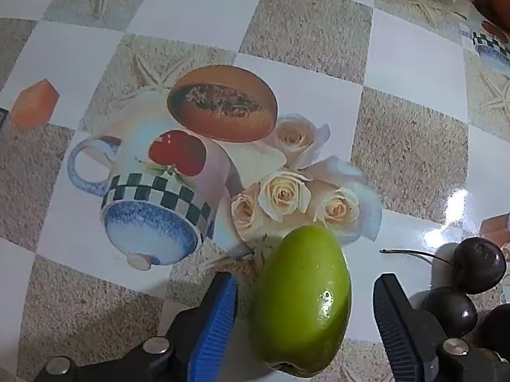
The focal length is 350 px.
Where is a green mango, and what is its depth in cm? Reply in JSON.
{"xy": [301, 302], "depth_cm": 11.0}
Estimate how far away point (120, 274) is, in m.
0.13
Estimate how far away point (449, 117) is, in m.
0.18
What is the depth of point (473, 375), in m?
0.06
